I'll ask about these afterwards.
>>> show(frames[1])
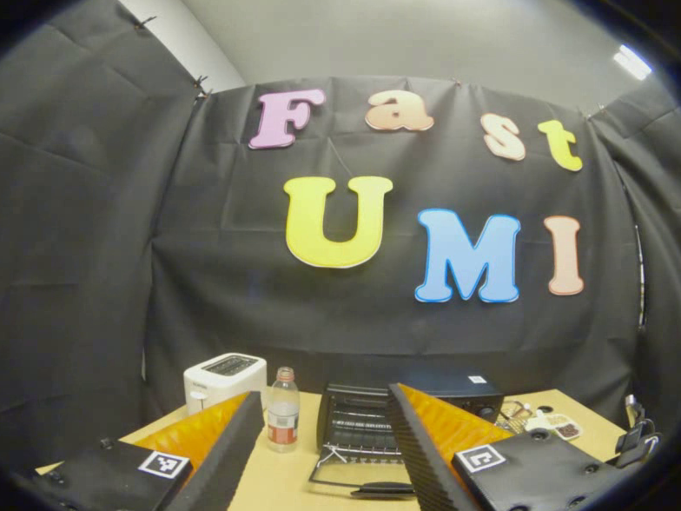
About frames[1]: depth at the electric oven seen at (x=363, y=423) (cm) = 53
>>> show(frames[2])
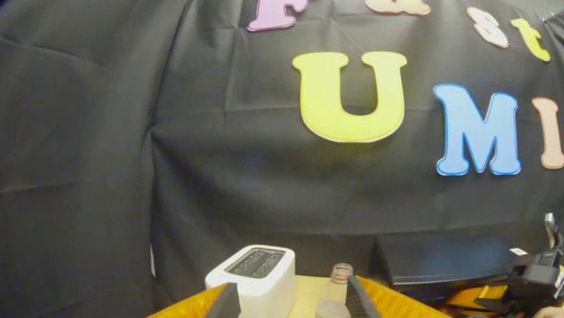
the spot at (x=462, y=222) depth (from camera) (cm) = 57
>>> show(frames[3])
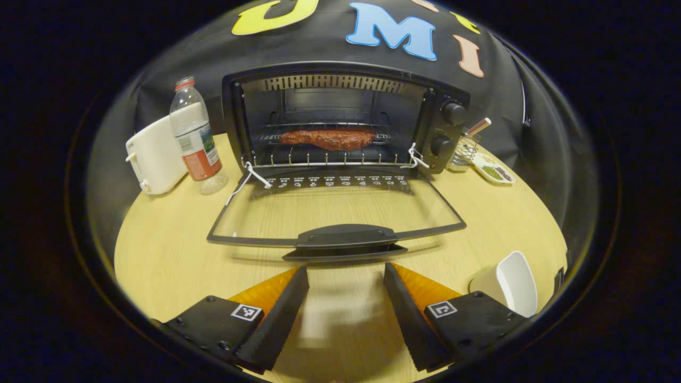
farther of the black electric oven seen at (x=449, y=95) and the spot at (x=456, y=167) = spot at (x=456, y=167)
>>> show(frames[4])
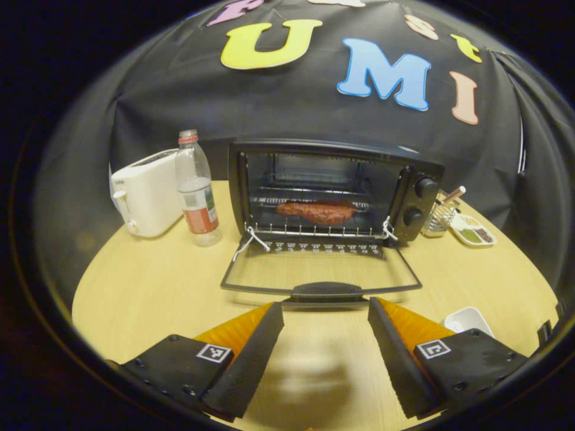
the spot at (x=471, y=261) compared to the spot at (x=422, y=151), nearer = spot at (x=471, y=261)
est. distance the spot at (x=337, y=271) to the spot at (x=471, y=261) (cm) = 32
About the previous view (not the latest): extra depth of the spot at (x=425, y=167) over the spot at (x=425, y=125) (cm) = 5
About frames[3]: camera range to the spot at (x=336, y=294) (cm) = 14
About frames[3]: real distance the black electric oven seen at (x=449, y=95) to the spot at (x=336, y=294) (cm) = 31
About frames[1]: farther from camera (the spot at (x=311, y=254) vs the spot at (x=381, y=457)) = spot at (x=311, y=254)
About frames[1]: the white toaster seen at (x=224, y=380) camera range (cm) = 50
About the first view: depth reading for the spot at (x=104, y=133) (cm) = 63
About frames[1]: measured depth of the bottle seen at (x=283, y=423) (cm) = 45
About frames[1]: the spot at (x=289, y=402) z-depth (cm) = 46
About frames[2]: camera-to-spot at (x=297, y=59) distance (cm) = 73
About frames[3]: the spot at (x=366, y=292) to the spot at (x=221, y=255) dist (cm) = 17
